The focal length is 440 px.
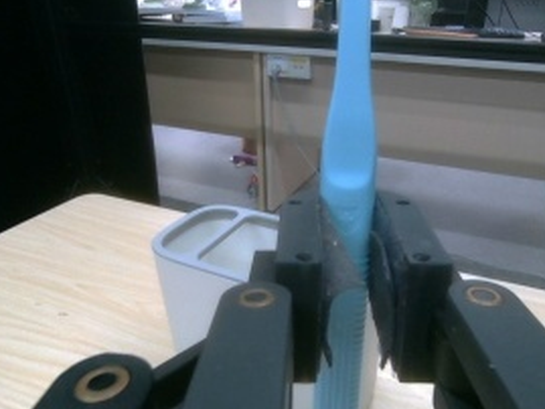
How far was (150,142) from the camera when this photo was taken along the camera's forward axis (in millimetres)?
1364

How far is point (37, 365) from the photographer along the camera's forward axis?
0.352m

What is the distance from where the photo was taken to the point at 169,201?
2076 millimetres

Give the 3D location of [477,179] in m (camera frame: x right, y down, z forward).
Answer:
(1.080, -0.134, 2.245)

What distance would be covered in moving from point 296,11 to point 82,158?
865 millimetres

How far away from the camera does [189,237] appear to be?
0.321 meters

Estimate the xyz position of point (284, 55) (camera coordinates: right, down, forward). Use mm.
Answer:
(45, -529, 1556)

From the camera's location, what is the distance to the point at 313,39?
114.1 cm

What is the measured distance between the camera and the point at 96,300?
16.57 inches

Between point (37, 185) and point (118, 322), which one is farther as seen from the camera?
point (37, 185)

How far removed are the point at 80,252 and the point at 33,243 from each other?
6.4 cm

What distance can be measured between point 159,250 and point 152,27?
120.4cm

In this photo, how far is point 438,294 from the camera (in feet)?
0.242

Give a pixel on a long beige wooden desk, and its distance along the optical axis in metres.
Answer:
[527, 88], 1.280 metres

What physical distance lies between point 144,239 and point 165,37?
0.985 meters

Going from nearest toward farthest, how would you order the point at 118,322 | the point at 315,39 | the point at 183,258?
the point at 183,258, the point at 118,322, the point at 315,39

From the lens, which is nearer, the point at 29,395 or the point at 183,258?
the point at 183,258

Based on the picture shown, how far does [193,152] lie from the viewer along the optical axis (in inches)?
104.26
